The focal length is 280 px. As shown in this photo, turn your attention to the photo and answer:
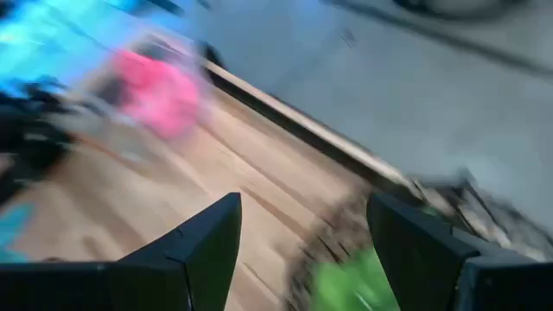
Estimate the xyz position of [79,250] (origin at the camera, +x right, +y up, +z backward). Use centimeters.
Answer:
(-37.2, -17.4, -51.0)

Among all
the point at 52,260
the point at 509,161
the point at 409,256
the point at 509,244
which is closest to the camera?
the point at 409,256

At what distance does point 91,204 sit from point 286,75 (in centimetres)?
137.6

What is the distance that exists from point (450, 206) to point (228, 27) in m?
2.042

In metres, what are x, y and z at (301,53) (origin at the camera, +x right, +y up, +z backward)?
(0.127, 0.649, -1.774)

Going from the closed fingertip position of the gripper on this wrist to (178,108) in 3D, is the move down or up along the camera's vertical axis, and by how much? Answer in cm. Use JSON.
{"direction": "up", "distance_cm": 11.2}

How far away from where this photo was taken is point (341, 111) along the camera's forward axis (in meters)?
1.538

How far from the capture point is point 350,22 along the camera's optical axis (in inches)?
70.92

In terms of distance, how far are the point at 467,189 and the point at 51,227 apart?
2.344 feet

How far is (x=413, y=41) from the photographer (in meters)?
1.637

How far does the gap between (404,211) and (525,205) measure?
1.473 metres

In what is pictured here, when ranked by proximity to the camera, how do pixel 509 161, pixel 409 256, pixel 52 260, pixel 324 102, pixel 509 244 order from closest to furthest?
pixel 409 256 → pixel 509 244 → pixel 52 260 → pixel 509 161 → pixel 324 102

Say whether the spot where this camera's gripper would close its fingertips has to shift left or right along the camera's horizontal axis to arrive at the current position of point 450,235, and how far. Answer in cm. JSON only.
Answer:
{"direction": "right", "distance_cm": 3.2}

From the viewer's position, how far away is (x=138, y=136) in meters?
0.598

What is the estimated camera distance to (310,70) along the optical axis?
5.587 ft

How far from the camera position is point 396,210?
3.37 inches

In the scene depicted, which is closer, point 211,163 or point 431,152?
point 211,163

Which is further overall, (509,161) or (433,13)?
(433,13)

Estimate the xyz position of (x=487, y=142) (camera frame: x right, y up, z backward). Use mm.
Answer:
(966, 58, -1302)

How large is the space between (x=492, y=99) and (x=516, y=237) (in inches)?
54.88

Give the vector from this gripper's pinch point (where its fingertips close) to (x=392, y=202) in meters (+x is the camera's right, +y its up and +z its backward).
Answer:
(0.027, 0.003, 0.015)

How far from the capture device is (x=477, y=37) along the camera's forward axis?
5.112 feet

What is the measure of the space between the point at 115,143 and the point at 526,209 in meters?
1.500

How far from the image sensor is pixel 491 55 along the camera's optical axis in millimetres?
1494

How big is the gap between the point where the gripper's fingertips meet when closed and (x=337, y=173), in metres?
0.379

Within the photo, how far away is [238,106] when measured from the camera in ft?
1.894

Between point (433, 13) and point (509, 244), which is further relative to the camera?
point (433, 13)
